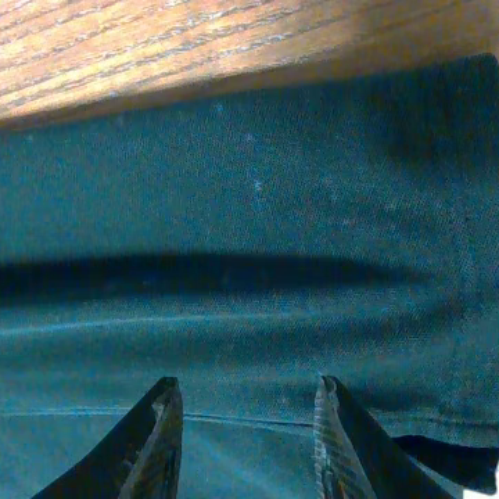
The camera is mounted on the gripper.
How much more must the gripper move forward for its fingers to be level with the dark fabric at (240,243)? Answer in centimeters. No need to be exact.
8 cm

